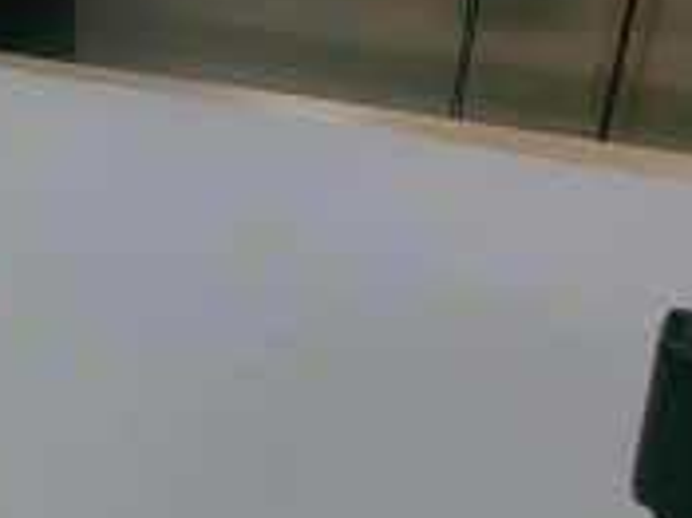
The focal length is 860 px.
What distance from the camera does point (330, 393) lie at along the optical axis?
0.857 ft

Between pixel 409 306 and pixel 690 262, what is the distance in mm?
116

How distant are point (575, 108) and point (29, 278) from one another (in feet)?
4.315

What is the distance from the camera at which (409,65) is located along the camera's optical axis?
154.5 cm

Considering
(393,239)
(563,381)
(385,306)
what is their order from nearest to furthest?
(563,381) → (385,306) → (393,239)

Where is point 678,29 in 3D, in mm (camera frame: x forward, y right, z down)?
(1423, 478, -340)

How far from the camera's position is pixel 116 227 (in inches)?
13.81

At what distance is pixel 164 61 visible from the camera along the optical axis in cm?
168.1

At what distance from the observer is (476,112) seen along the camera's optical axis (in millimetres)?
1555

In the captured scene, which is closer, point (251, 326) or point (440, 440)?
point (440, 440)

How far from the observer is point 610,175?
435 mm

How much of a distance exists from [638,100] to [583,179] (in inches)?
44.33

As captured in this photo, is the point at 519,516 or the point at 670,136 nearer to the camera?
the point at 519,516

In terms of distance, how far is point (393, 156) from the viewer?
1.460ft

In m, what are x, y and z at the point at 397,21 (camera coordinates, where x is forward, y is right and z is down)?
(1.520, 0.078, -0.401)

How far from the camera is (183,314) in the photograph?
29.2cm

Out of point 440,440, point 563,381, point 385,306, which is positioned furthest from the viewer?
point 385,306

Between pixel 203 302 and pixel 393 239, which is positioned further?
pixel 393 239

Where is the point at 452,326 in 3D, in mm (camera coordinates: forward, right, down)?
(300, 34, 23)

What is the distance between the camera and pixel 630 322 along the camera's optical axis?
0.312m

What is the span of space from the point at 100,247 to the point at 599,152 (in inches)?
12.48

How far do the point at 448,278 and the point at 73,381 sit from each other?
145 mm

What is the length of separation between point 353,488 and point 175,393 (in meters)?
0.062
